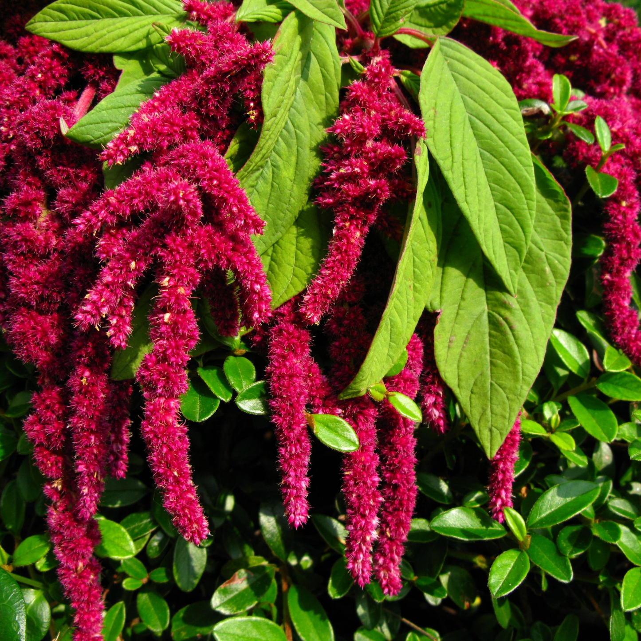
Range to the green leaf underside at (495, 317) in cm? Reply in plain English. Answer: From the viewpoint of this photo, the green leaf underside at (495, 317) is 31.6 cm away.
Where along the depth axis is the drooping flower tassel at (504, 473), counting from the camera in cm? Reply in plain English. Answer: The drooping flower tassel at (504, 473) sits 31.7 cm from the camera.
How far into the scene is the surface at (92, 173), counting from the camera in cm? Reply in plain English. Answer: Relative to the camera, the surface at (92, 173) sits at a depth of 31.9 cm.
